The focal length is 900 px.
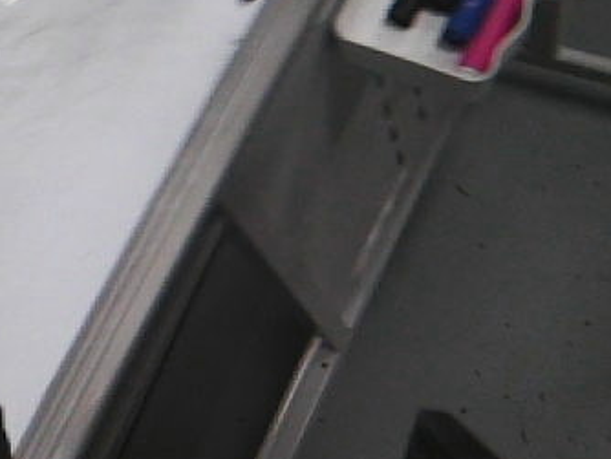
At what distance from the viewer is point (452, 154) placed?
3.907 feet

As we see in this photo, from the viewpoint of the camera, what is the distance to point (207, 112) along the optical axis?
0.984ft

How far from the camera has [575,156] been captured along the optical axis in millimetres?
1160

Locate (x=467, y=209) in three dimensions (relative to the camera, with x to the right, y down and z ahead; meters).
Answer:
(0.201, -0.026, 1.163)

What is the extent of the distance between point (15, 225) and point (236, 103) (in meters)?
0.086

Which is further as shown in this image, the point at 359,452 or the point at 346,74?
the point at 359,452

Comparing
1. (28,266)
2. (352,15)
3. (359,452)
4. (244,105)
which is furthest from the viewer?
(359,452)

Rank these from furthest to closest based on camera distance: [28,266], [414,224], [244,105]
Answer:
[414,224] > [244,105] > [28,266]

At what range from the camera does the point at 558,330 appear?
1.092 meters

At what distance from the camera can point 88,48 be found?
27.6cm

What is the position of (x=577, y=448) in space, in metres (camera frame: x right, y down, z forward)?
(0.295, 0.241, 1.040)

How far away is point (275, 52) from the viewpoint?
0.312m

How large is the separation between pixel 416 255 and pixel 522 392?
20.4cm

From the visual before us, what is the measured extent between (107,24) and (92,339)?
0.327 ft

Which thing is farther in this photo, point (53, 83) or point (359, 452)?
point (359, 452)

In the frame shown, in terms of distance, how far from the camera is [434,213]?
3.831ft

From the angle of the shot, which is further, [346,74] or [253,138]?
[346,74]

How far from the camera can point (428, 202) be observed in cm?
117.5

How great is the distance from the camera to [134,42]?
11.21 inches

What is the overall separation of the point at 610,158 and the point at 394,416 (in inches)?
16.15

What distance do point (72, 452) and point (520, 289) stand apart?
0.902 metres

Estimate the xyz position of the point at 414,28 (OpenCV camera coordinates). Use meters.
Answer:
(0.057, -0.106, 0.483)

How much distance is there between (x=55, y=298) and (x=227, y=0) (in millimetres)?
115
